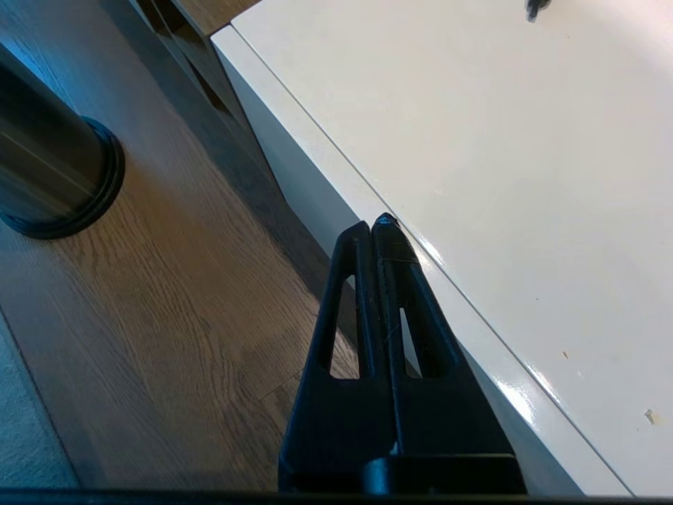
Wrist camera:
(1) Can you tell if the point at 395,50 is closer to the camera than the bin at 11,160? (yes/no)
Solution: Yes
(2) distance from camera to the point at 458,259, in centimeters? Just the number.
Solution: 25.6
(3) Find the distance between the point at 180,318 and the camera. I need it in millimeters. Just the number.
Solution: 682
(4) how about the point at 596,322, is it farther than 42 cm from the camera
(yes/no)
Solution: No
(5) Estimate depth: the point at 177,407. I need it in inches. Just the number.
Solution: 25.3
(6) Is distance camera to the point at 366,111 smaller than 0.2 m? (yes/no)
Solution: No
